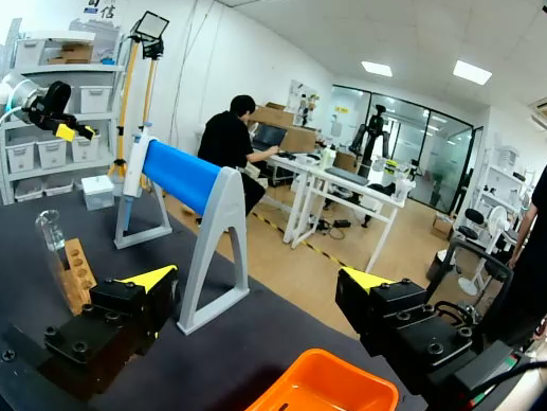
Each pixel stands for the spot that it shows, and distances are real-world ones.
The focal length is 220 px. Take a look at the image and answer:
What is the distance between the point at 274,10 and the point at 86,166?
9.863 feet

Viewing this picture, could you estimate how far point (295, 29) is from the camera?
279.0 centimetres

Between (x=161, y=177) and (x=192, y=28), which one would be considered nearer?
(x=161, y=177)

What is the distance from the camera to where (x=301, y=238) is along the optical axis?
83.54 inches

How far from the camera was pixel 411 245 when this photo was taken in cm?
251.9

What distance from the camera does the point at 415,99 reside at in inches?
163.94

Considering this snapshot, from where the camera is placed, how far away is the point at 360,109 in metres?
5.124

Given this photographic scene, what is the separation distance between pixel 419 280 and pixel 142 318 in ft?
8.017

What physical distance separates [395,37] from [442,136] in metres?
3.078

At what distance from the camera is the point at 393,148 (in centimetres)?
486.3

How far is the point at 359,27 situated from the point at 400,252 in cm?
301.6

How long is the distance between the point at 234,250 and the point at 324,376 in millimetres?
246

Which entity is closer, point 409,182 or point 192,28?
point 409,182

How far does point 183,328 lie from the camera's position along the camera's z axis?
0.307m

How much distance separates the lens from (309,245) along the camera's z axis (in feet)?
7.053

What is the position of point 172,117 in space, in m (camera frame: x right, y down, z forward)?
(-1.200, -1.053, 2.336)

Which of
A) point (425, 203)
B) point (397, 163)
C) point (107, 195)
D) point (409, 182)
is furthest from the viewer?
point (425, 203)

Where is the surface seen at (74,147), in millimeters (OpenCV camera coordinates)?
(-1613, -442, 1231)

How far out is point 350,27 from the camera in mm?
2269

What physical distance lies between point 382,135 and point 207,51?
8.496 feet

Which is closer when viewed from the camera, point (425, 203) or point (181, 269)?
point (181, 269)

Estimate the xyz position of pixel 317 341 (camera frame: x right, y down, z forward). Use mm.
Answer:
(84, 250, 350)

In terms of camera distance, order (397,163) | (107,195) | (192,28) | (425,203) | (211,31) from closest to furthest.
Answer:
(107,195), (397,163), (192,28), (211,31), (425,203)
